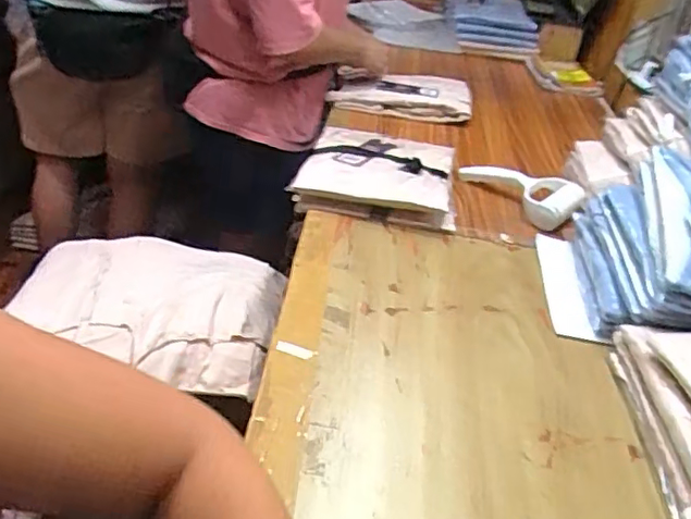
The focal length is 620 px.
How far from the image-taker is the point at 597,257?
2.389ft

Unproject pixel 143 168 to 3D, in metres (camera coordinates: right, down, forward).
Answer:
(-0.535, -0.242, 1.672)

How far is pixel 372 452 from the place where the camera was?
1.717 feet

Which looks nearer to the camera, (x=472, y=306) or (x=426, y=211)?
(x=472, y=306)

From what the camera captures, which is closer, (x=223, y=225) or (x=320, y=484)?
(x=320, y=484)

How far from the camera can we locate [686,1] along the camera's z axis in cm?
130.0

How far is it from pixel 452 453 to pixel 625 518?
147 millimetres

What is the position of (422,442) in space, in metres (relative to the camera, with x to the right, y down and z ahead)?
(0.068, 0.161, 0.547)

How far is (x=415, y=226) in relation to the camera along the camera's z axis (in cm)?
82.3

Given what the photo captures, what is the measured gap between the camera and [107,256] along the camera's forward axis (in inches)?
41.63

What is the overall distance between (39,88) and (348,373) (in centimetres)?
138.4

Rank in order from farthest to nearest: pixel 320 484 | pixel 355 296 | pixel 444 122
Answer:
pixel 444 122 > pixel 355 296 > pixel 320 484

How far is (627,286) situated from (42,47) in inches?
54.39

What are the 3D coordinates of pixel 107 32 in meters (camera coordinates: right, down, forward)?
(-0.539, -0.516, 1.435)

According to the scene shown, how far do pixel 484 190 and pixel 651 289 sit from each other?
15.49 inches

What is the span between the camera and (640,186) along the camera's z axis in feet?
2.393

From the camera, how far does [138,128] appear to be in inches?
62.61

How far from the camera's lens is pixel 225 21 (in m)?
1.076

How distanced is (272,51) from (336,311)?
21.83 inches

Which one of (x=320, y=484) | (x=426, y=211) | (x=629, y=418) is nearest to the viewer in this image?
(x=320, y=484)

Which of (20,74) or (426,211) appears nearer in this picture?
(426,211)

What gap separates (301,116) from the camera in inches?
43.83

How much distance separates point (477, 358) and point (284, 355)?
0.196 m
